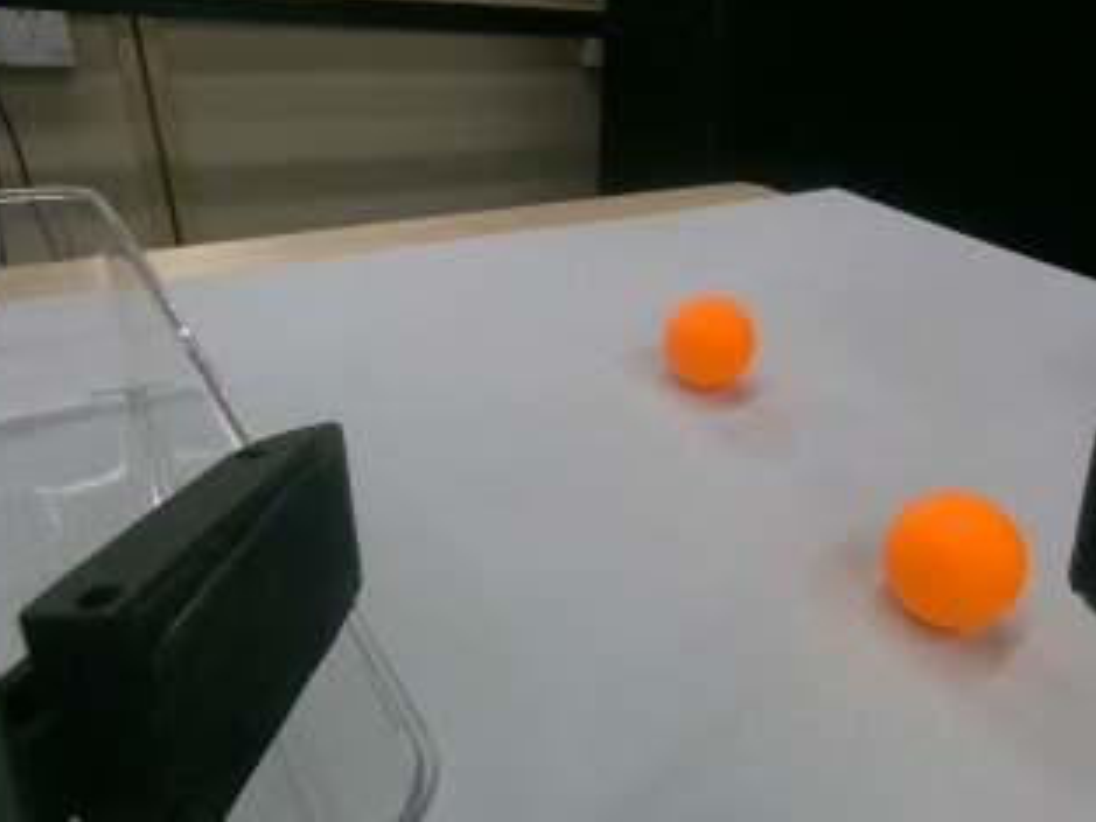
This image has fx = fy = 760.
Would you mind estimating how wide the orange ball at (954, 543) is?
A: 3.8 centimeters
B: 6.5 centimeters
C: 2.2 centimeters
A
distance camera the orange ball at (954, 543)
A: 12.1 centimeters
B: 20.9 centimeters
B
